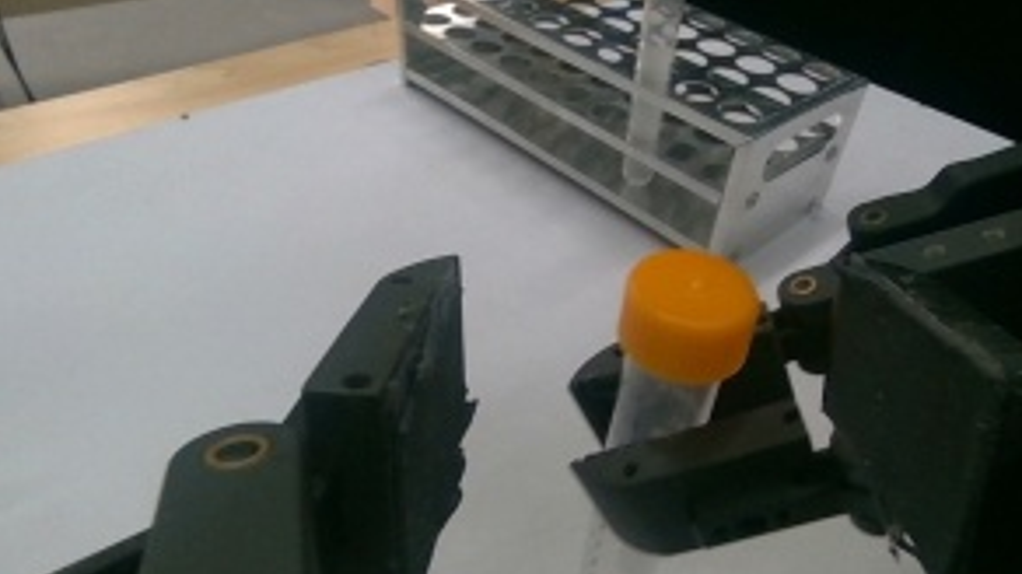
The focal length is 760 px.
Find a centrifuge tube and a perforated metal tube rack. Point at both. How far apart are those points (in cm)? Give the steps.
Centrifuge tube: pixel (691, 306), depth: about 11.5 cm
Perforated metal tube rack: pixel (516, 15), depth: about 38.3 cm
Difference in the image plane: about 15.3 cm
Depth difference = 38.3 - 11.5 = 26.8 cm
Distance = sqrt(difference in the image plane^2 + depth difference^2) = sqrt(15.3^2 + 26.8^2) = 30.9 cm
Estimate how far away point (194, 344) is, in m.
0.292
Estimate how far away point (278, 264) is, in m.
0.333
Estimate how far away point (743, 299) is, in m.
0.117
